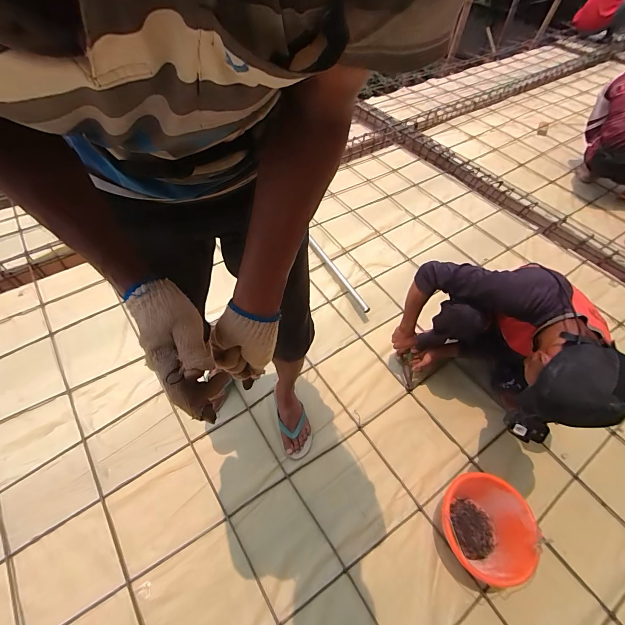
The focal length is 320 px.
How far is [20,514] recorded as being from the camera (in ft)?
2.976

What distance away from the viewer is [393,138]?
82.18 inches

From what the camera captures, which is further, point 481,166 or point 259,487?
point 481,166

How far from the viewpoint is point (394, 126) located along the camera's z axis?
209.4cm

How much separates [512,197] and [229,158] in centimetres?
181.9

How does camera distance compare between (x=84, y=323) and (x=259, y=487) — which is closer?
(x=259, y=487)

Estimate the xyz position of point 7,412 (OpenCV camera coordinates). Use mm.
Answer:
(-1016, 332, 1080)

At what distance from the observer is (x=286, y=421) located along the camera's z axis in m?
1.073

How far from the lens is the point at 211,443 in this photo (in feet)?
3.496

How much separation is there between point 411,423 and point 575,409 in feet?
1.868

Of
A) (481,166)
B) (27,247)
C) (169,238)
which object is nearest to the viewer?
(169,238)

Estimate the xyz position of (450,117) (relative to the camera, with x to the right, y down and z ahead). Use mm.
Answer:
(921, -1302, 2166)

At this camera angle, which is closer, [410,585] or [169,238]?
[169,238]

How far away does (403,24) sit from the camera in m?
0.216

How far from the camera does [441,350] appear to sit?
1.140 meters

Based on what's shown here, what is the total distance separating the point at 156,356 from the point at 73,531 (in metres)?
0.930

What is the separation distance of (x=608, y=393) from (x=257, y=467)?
36.10 inches

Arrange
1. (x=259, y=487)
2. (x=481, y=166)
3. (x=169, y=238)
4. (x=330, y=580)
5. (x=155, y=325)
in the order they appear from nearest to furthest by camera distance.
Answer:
(x=155, y=325) < (x=169, y=238) < (x=330, y=580) < (x=259, y=487) < (x=481, y=166)

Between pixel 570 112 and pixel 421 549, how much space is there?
2.670m

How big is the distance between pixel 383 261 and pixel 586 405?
3.478 feet

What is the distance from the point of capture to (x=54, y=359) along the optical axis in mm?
1211

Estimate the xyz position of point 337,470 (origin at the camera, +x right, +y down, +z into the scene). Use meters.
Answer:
(0.080, 0.506, 1.038)

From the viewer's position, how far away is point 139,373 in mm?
1191
